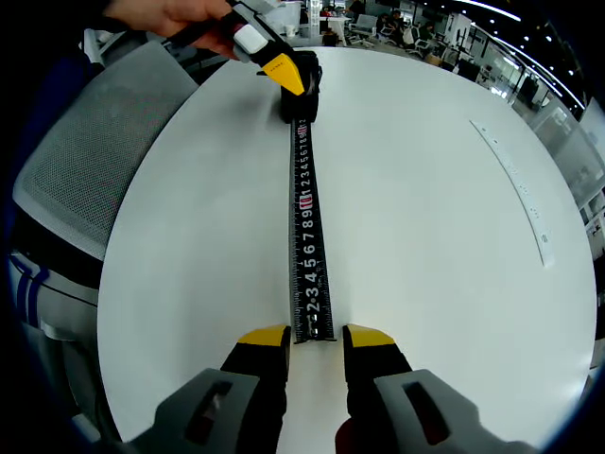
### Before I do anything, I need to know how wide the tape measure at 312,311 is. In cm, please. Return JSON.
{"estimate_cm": 2.4}

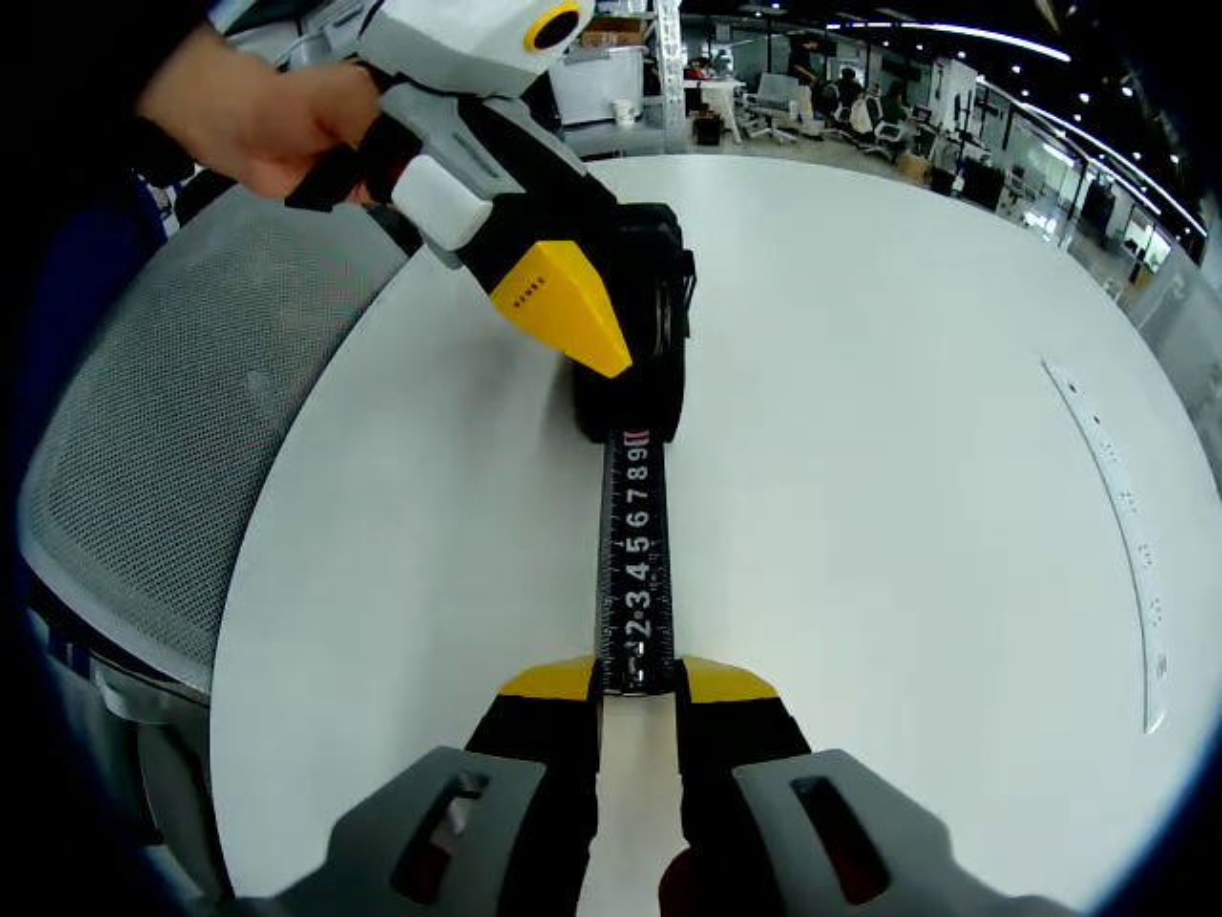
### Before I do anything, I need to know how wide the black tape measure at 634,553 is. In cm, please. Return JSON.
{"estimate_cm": 2.2}

